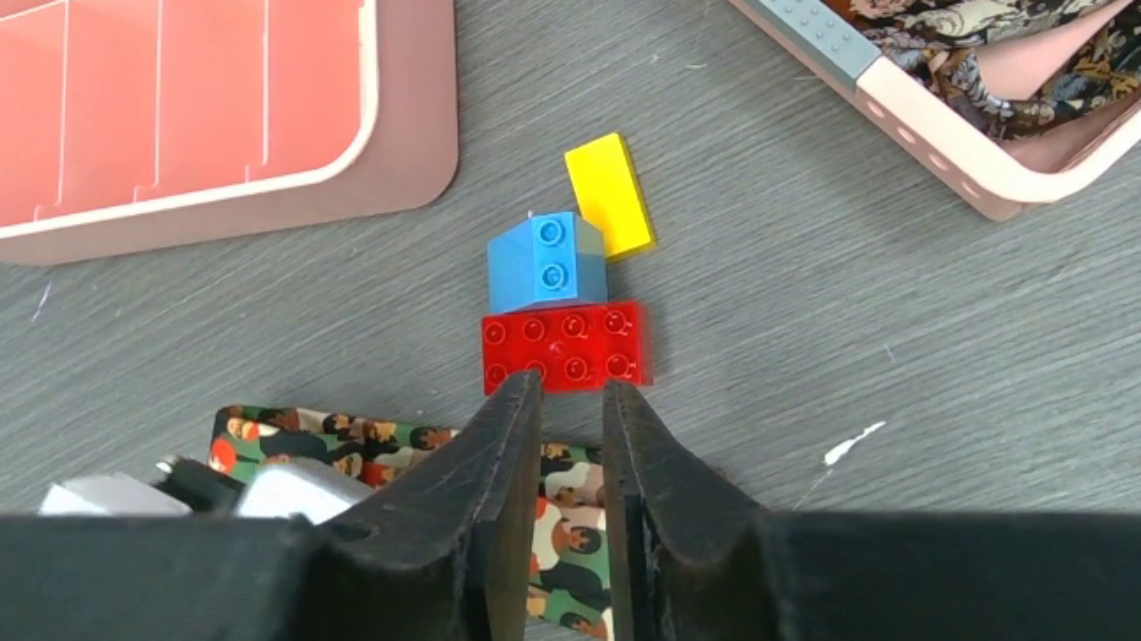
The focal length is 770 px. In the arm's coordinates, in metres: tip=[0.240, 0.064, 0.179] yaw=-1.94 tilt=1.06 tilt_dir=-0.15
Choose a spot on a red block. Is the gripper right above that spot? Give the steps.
Red block: at (566, 346)
Going straight down, the gripper lands at: (728, 409)
Error right in the image ≈ -0.053 m
Error up in the image ≈ 0.023 m
Image right, in the arm's axes = (cos(yaw), sin(yaw)) = (cos(-1.94), sin(-1.94)) = (-0.361, -0.933)
Image up, in the arm's axes = (-sin(yaw), cos(yaw)) = (0.933, -0.361)
Move = error right · image right + error up · image up = -0.053 · (-0.361, -0.933) + 0.023 · (0.933, -0.361) = (0.041, 0.041) m
Goal = tip + move = (0.240, 0.064) + (0.041, 0.041) = (0.281, 0.105) m
Distance to move = √(0.041² + 0.041²) = 0.058 m
Lined up (within 0.02 m)? 0.058 ≥ 0.02, so no
